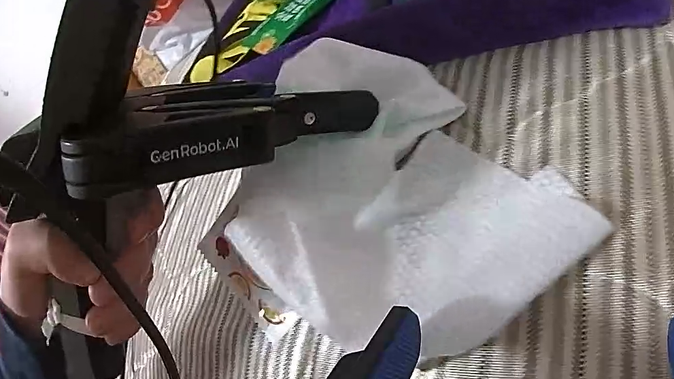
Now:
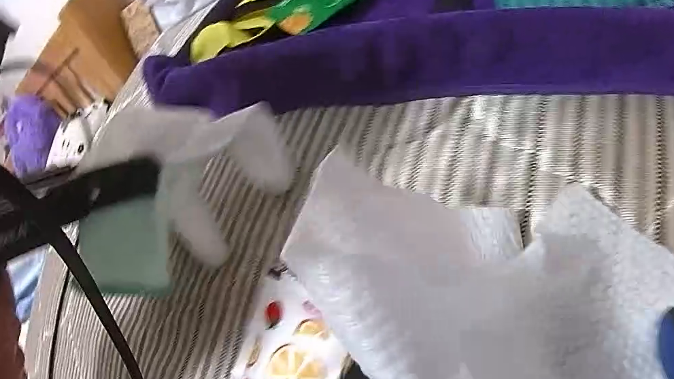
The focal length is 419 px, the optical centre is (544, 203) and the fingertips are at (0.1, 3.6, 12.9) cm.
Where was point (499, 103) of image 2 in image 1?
[408, 77]
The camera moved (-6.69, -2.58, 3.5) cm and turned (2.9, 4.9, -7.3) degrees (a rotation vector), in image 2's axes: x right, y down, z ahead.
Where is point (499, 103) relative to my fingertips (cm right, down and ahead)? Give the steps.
Same point in image 1: (408, 77)
Lens distortion: too large to triangulate
Depth ≈ 17.3 cm
Right of the camera ≈ -1.9 cm
Down from the camera ≈ -4.3 cm
From the fingertips = (right, down, depth) - fingertips = (-1.9, -4.3, 17.3) - (0.1, 3.6, 12.9) = (-2.0, -7.9, 4.4) cm
Between the fingers? no
